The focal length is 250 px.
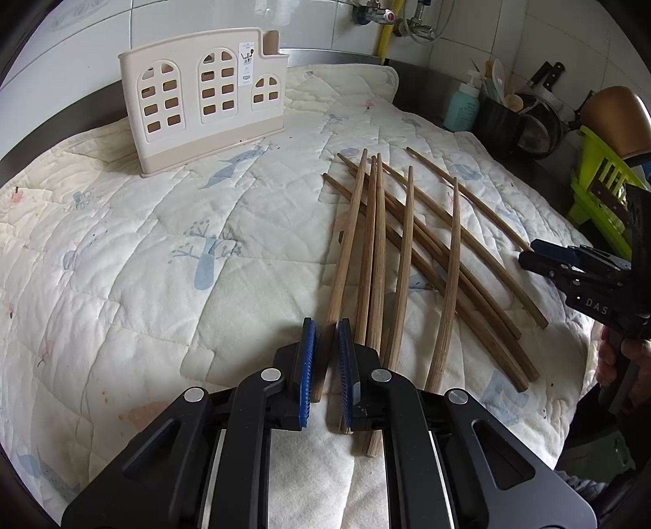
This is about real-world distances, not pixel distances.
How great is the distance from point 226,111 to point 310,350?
25.5cm

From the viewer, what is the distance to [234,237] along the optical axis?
16.1 cm

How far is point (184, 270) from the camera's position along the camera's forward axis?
13.9cm

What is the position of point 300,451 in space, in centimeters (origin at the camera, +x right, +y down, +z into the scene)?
(-1.2, 8.2, 8.7)

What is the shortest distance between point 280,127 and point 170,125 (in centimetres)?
14.6

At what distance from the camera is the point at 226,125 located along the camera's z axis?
230mm

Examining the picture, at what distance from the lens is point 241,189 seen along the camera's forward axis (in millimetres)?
198

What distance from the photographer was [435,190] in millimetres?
235

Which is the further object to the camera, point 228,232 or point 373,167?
point 373,167

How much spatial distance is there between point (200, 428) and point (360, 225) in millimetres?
161

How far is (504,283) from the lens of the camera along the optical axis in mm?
162

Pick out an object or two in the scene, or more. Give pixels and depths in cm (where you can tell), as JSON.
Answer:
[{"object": "cream utensil holder", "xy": [204, 98], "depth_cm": 18.9}, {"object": "green rack", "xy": [602, 191]}, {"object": "quilted cloth", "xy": [141, 252], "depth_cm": 14.2}]

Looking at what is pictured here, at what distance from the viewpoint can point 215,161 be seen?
0.228 m

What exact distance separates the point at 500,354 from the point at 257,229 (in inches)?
7.12

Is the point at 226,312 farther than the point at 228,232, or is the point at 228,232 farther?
the point at 228,232

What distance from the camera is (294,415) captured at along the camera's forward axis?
6.4 cm

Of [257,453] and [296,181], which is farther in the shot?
[296,181]

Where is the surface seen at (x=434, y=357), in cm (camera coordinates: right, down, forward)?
(5.6, 4.9, 11.7)
